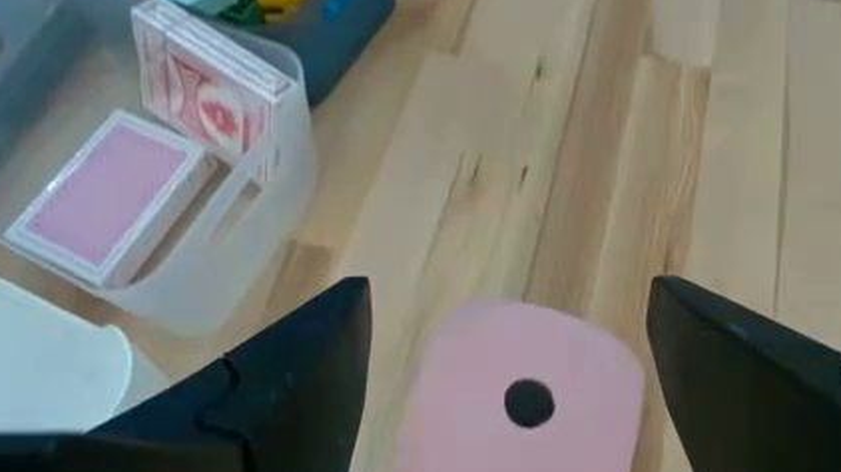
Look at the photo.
[request] What's the approach distance from the fingertips to the die near (515, 427)? Use a full sentence.
[reply] Along the tool axis, the die near (515, 427) sits beyond the tool tip by 8.2 centimetres.
